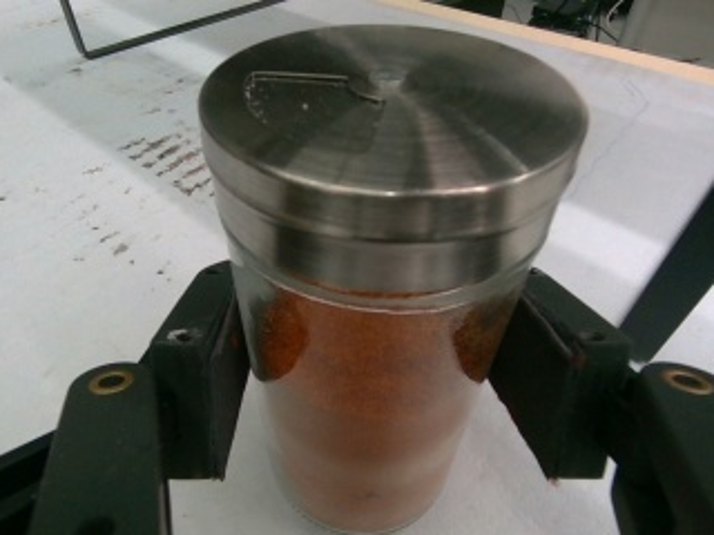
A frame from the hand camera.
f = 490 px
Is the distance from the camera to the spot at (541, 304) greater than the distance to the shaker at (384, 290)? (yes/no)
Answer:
Yes
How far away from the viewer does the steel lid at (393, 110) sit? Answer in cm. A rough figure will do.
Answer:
Approx. 5 centimeters
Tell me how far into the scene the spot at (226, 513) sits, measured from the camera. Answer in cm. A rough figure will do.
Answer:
Approx. 12 centimeters
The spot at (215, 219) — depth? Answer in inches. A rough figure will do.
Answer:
Approx. 8 inches
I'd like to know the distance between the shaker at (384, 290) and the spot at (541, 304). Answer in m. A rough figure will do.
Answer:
Approx. 0.04 meters
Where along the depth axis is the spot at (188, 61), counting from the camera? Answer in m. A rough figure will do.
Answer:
Approx. 0.32 meters
